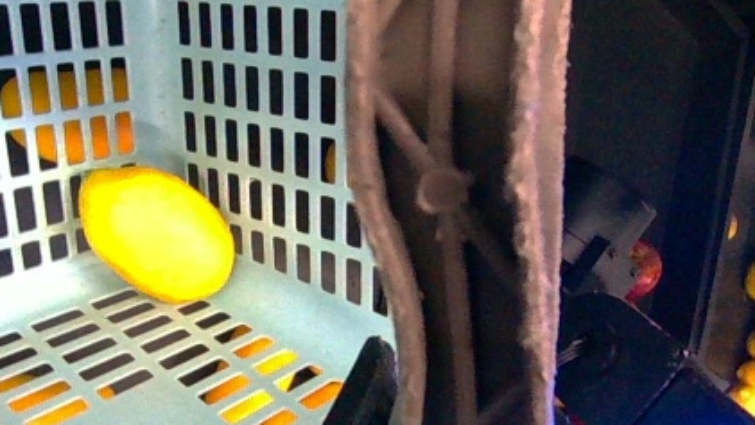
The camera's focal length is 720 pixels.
What width must the gripper clear to close on the lemon at (156,232)?

about 5.1cm

Guess the length of the lemon at (156,232).

about 7.8cm

